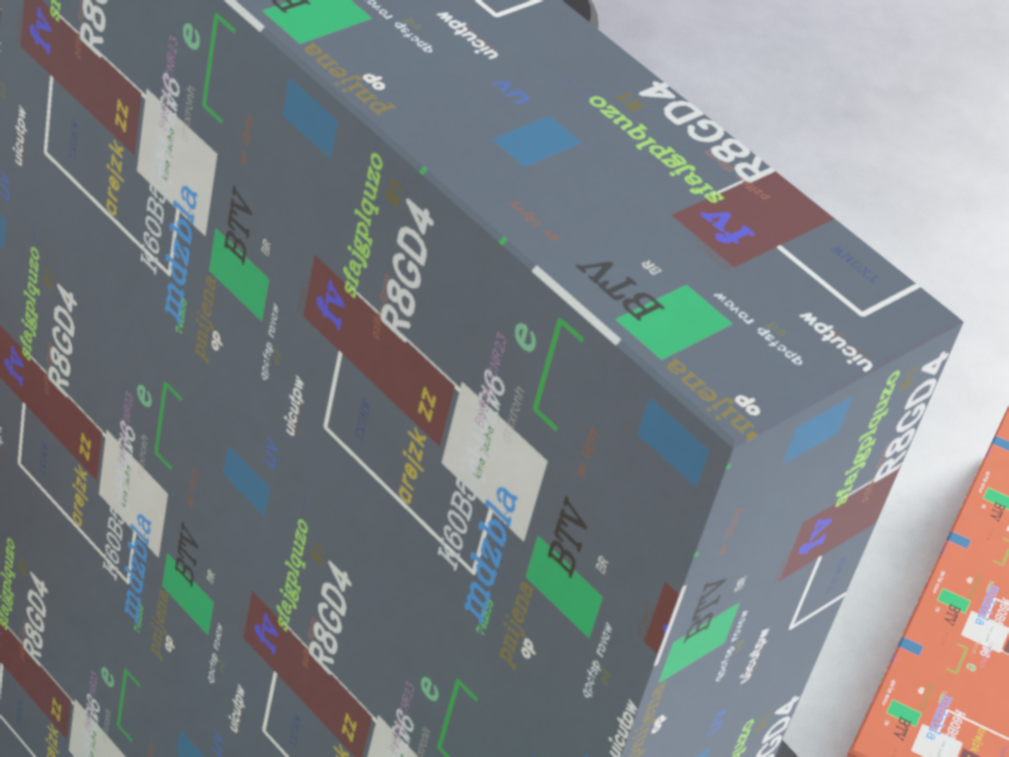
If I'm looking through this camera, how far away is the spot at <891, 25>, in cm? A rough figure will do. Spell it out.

One hundred six centimetres.

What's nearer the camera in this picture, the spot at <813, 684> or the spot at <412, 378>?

The spot at <412, 378>.

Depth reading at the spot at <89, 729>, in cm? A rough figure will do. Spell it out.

Fifty-six centimetres.

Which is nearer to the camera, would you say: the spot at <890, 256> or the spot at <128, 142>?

The spot at <128, 142>.

